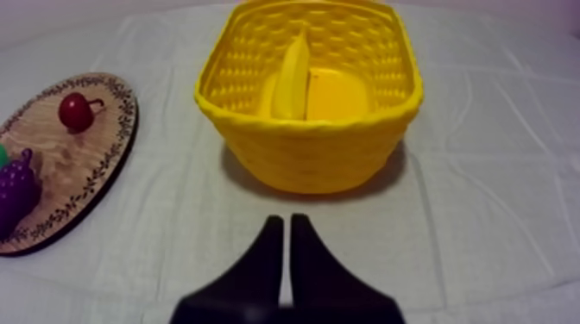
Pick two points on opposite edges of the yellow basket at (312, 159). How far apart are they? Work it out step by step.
Actual size ≈ 17.1 cm
Edges: (194, 96), (423, 96)
Size in pixels = 423 - 194 = 229 px
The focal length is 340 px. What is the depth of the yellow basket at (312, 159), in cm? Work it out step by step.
Distance from the camera = focal length · actual size / size in pixels = 340 · 17.1 / 229 = 25.4 cm
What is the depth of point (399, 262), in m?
0.268
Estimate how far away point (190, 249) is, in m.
0.279
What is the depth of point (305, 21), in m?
0.380
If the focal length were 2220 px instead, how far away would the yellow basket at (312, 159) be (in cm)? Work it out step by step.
Distance from the camera = focal length · actual size / size in pixels = 2220 · 17.1 / 229 = 165.8 cm
